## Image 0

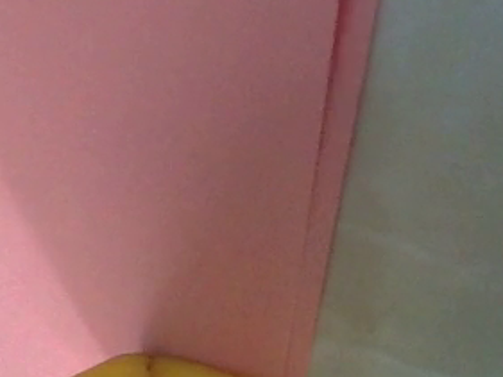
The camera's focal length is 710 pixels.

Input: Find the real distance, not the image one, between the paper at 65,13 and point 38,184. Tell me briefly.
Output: About 2.4 centimeters.
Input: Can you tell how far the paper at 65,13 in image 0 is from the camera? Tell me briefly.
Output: Roughly 7.4 centimeters.
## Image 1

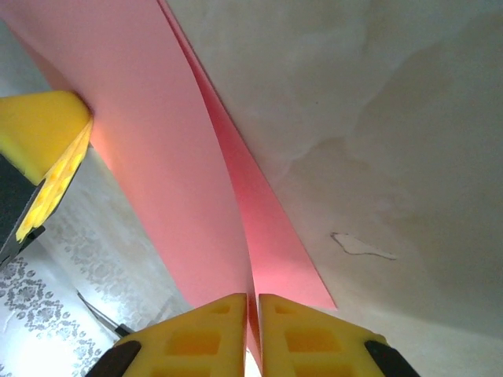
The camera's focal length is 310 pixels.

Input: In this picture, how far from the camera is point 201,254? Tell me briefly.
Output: About 14.4 centimeters.
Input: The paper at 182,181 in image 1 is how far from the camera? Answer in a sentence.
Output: That's 11.9 centimeters.
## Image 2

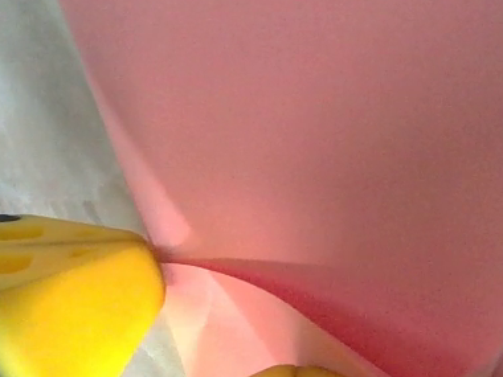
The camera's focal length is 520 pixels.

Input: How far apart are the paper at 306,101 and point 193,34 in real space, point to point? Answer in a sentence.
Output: My estimate is 2.6 centimeters.
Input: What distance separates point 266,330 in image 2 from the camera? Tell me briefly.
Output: Approximately 9.7 centimeters.
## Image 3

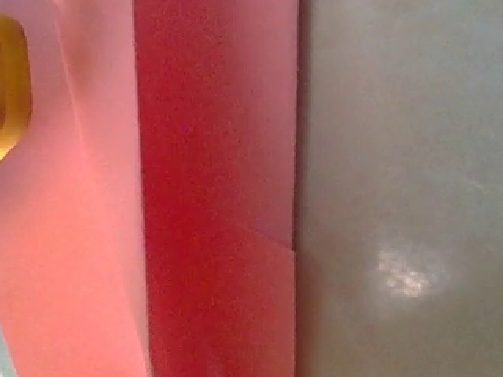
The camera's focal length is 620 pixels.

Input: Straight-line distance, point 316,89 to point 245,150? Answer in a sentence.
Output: It comes to 1.2 centimeters.
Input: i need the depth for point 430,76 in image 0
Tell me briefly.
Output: 6.2 centimeters, roughly.
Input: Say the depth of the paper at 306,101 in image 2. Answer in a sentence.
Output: The paper at 306,101 in image 2 sits about 6.8 centimeters away.
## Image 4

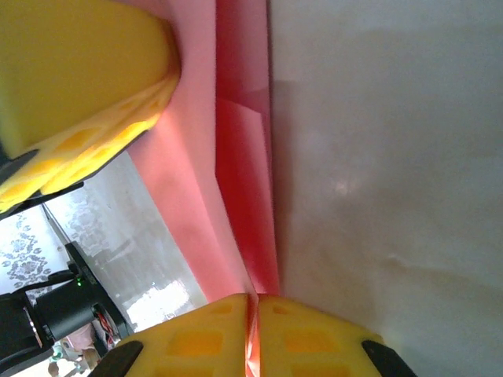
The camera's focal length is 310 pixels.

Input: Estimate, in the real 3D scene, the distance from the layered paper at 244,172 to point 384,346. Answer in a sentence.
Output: It's about 4.8 centimeters.
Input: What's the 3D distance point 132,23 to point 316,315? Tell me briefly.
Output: approx 7.9 centimeters
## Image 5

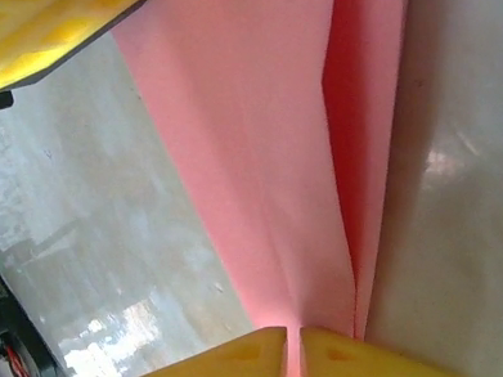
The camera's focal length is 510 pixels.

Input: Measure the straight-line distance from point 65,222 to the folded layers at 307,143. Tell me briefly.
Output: Straight line: 16.1 centimeters.
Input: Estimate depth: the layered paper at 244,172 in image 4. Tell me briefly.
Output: About 7.7 centimeters from the camera.
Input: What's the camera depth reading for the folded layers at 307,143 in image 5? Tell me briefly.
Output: 7.5 centimeters, roughly.
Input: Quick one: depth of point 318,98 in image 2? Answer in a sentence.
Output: I'd say 6.6 centimeters.
